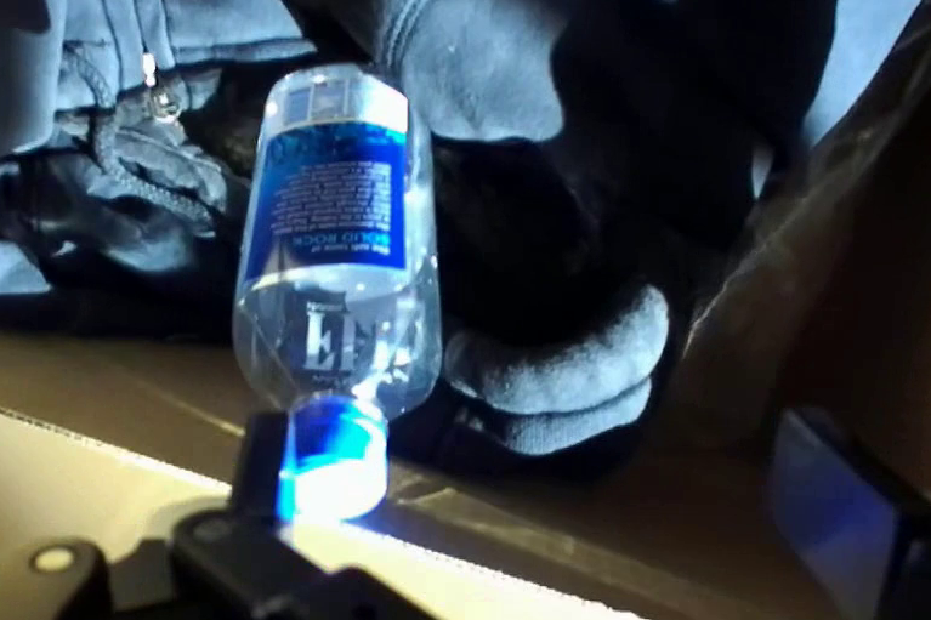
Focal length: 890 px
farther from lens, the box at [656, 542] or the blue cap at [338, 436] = The box.
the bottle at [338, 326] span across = 6.2 cm.
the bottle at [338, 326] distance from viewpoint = 26.5 cm.
